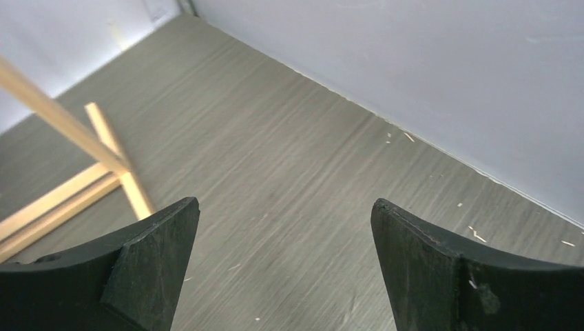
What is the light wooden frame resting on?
It is resting on the grey, wood-grained surface.
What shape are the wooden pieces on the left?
They are long, straight and narrow, like bars or sticks.
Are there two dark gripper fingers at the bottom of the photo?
Yes, there is one at the lower left and one at the lower right.
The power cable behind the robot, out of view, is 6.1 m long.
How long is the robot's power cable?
6.1 m
How far forward until the jaws are level with the spot at x=69, y=132?
Around 0.115 meters
